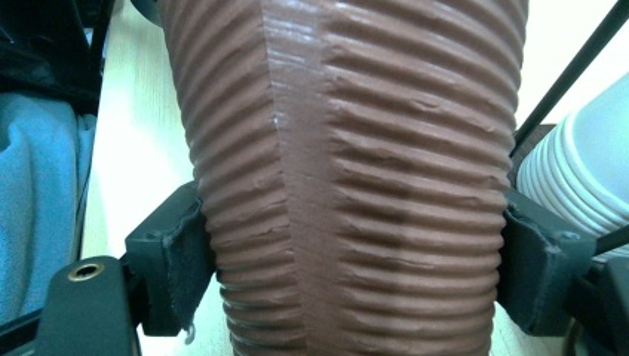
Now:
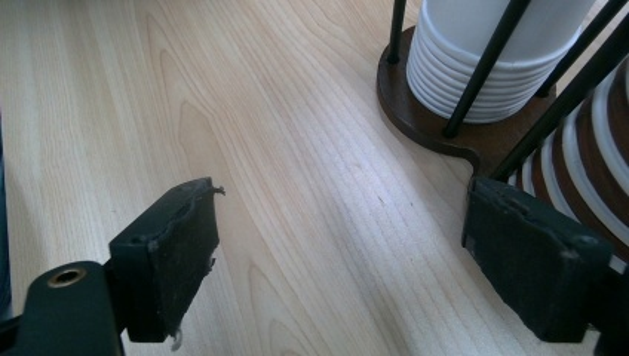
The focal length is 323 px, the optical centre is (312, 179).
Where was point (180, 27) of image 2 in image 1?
hidden
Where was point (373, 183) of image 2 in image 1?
hidden
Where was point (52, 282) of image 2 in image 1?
on the gripper
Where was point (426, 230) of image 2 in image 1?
out of view
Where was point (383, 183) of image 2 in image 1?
hidden
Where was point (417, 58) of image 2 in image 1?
[541, 175]
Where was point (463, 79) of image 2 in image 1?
[600, 220]
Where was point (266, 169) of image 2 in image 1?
hidden
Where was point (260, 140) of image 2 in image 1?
hidden
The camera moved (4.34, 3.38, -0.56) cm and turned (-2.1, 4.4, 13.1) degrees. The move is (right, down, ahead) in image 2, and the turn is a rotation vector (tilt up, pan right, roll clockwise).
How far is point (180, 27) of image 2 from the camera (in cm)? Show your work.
In image 1: hidden, so can't triangulate
Depth ≈ 25.9 cm
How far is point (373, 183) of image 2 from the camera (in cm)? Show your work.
In image 1: hidden, so can't triangulate
Depth ≈ 18.7 cm
